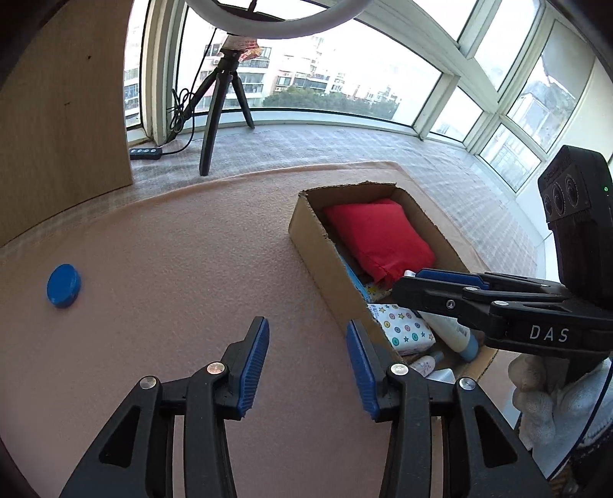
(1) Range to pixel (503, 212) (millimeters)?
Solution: 705
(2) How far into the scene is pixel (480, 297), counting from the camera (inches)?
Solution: 4.1
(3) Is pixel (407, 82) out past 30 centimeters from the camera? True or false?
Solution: True
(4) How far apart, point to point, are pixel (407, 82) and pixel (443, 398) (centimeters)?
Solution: 86.9
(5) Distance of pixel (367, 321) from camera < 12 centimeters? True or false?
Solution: False
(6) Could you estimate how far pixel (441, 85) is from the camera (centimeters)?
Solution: 58.7
